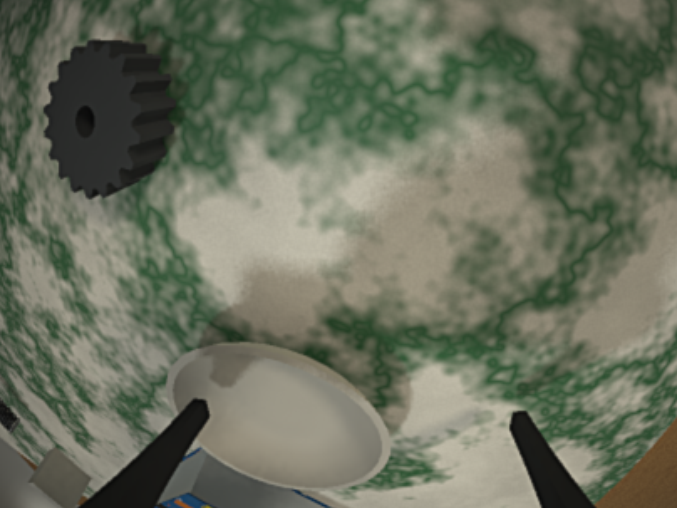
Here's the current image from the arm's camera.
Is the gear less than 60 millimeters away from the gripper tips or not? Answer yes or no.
no

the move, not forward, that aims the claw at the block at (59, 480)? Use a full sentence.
Move 322 millimeters left and 176 millimeters down to align with the block at (59, 480).

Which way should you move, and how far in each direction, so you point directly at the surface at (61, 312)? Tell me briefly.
Shift it 149 millimeters left and 28 millimeters up.

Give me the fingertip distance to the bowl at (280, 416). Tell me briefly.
approx 37 millimeters

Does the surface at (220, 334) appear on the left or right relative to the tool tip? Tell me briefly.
I'd say left.

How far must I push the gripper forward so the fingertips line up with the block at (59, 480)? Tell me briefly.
46 millimeters ahead.

